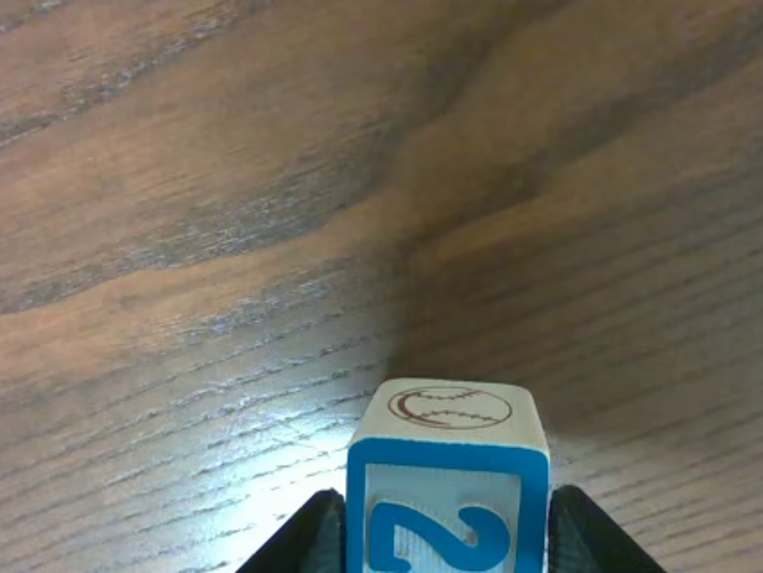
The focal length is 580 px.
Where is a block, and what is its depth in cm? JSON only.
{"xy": [448, 457], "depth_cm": 8.3}
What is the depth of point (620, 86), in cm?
10.1
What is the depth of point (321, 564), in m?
0.081
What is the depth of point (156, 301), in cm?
11.2
